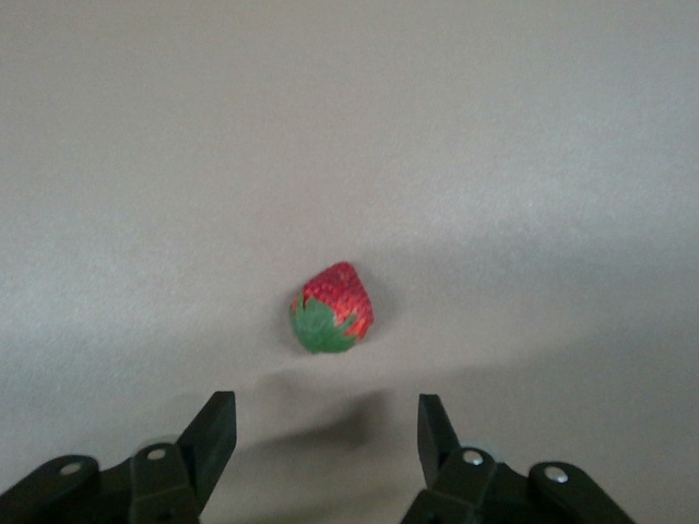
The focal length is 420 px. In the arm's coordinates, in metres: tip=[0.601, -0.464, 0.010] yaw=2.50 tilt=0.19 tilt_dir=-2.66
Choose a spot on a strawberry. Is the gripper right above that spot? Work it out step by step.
Strawberry: pixel (331, 313)
Spot straight below the gripper: (325, 416)
Error right in the image ≈ 0.002 m
Error up in the image ≈ 0.044 m
Image right, in the arm's axes = (cos(yaw), sin(yaw)) = (cos(2.50), sin(2.50)) = (-0.801, 0.598)
Image up, in the arm's axes = (-sin(yaw), cos(yaw)) = (-0.598, -0.801)
Move = error right × image right + error up × image up = 0.002 × (-0.801, 0.598) + 0.044 × (-0.598, -0.801) = (-0.028, -0.034) m
Goal = tip + move = (0.601, -0.464) + (-0.028, -0.034) = (0.573, -0.498) m
Distance to move = √((-0.028)² + (-0.034)²) = 0.044 m
Lined up (within 0.02 m)? 0.044 ≥ 0.02, so no
